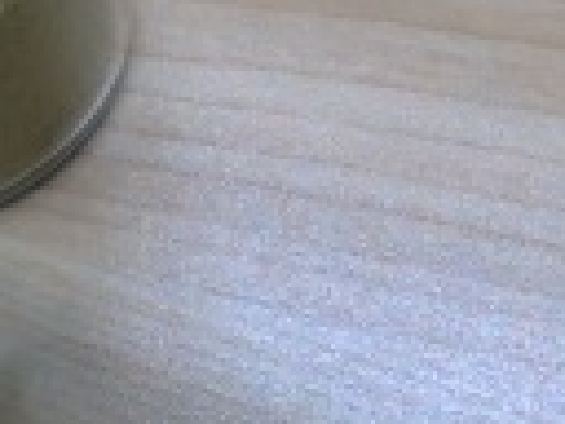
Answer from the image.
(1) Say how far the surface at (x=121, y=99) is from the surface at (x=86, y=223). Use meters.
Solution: 0.026m
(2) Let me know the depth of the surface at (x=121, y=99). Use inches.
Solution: 6.7in
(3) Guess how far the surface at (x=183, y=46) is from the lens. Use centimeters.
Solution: 17.7cm
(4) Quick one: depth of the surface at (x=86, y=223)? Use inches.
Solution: 6.2in
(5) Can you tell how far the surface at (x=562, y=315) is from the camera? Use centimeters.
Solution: 15.0cm
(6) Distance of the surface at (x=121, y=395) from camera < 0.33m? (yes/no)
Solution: Yes
